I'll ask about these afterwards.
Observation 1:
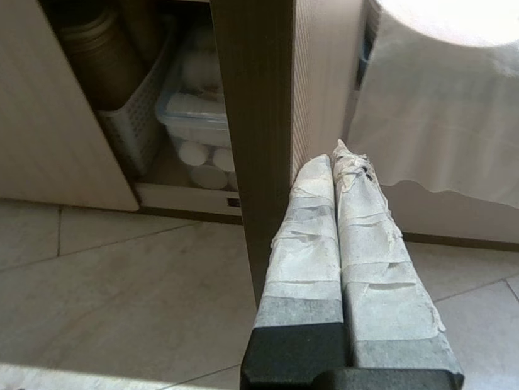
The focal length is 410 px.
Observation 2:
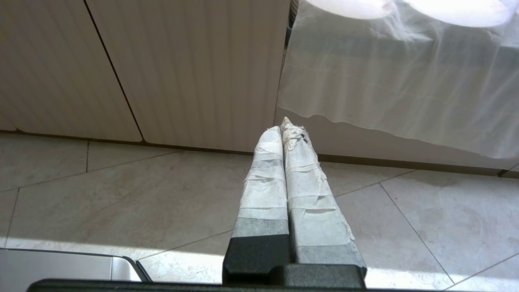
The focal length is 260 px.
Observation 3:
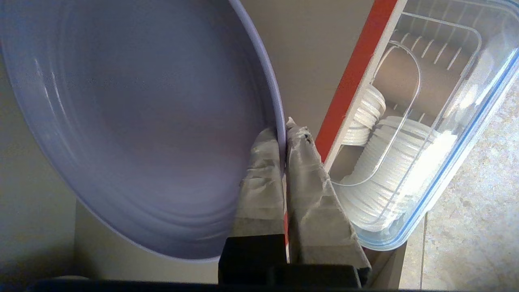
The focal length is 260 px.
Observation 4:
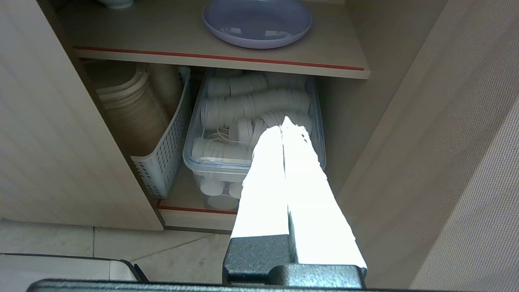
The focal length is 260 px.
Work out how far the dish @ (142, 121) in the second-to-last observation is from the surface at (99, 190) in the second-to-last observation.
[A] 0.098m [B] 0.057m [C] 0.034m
B
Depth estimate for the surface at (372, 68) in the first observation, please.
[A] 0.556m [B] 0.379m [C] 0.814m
A
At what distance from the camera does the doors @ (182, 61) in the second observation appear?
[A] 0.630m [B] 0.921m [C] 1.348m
A
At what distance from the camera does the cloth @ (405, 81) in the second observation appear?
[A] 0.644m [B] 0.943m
A
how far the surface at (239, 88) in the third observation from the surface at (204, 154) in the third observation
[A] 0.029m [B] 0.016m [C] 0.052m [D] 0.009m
C
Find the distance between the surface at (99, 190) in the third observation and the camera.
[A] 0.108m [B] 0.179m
B
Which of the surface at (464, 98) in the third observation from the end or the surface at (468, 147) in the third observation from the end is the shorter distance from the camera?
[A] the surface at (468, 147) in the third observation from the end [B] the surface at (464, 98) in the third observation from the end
B
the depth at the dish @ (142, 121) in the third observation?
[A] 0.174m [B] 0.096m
A
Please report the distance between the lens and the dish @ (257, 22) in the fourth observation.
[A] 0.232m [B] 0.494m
B
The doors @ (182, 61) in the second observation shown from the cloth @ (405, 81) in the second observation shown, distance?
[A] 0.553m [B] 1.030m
A
